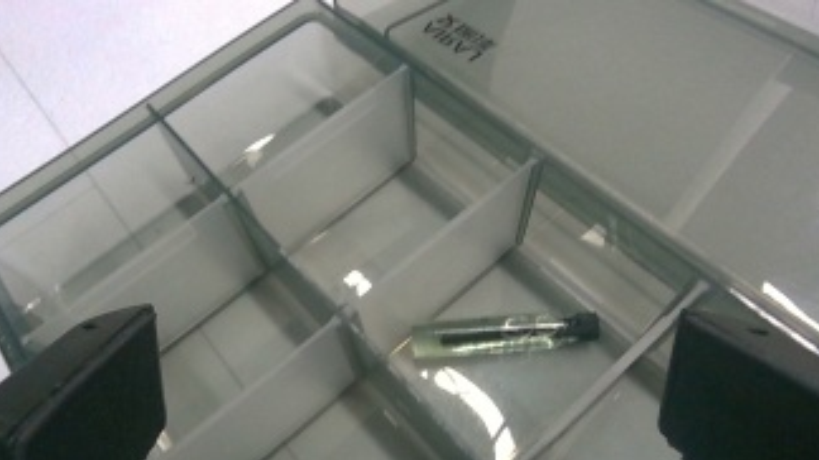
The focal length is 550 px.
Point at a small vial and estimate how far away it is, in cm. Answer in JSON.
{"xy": [511, 334], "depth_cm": 15.5}
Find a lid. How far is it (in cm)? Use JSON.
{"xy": [716, 127], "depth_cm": 18.5}
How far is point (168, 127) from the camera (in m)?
0.16
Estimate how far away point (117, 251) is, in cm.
19.2
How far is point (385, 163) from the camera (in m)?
0.18
